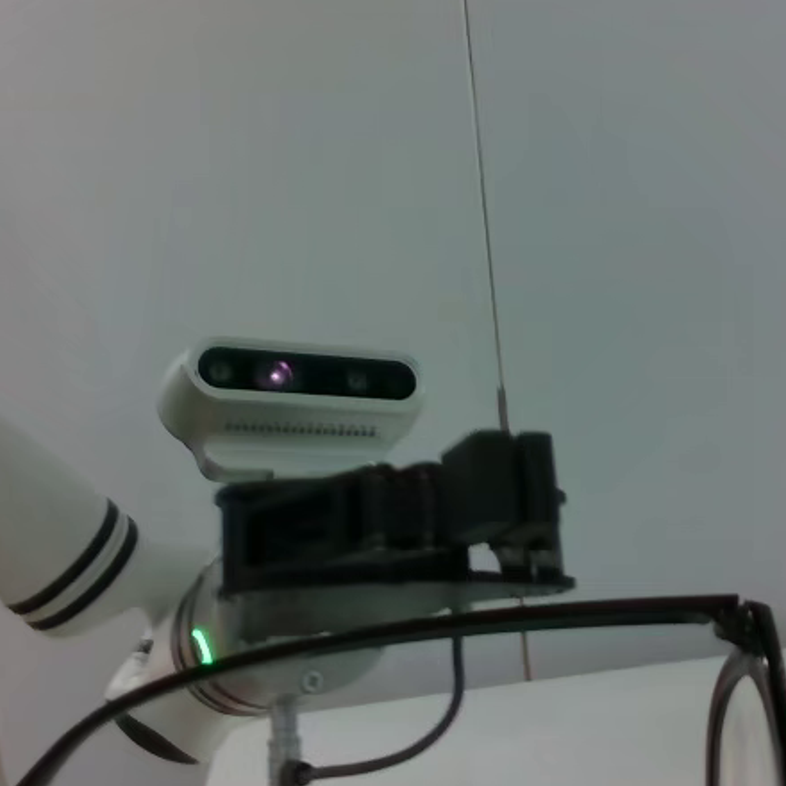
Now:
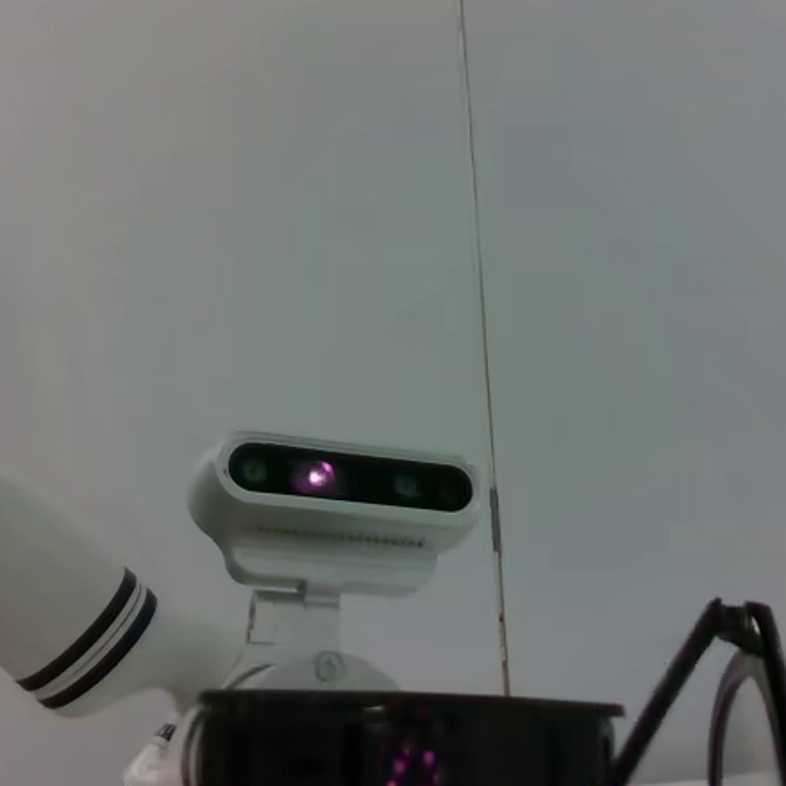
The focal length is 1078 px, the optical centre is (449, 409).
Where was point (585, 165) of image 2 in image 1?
[581, 58]
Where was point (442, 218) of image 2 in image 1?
[439, 119]
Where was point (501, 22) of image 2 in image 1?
out of view
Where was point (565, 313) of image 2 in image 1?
[565, 212]
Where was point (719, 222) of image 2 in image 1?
[716, 113]
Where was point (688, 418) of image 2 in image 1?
[689, 313]
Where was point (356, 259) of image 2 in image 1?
[354, 164]
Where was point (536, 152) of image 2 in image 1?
[532, 47]
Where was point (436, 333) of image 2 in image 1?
[438, 236]
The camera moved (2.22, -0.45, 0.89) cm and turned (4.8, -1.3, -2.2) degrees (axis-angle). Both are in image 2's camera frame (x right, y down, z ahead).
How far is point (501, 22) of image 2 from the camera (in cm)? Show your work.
Match in image 1: out of view, so can't triangulate
Depth by eye ≈ 77.8 cm
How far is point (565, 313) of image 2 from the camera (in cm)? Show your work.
Match in image 1: (565, 212)
Lens distortion: small
Without the rotation = (565, 212) rotated by (-4.8, 1.3, 2.2) degrees = (594, 309)
Parallax in x = 594 - 565 = 29 px
Pixels from centre = 594 - 449 = 145 px
Depth = (focal length × move right - pixels from centre × move ahead) / parallax = (1078 × 2.22 - 145 × 0.89) / 29 = (2393.16 - 129.05) / 29 = 2264.11 / 29 = 78.1 cm
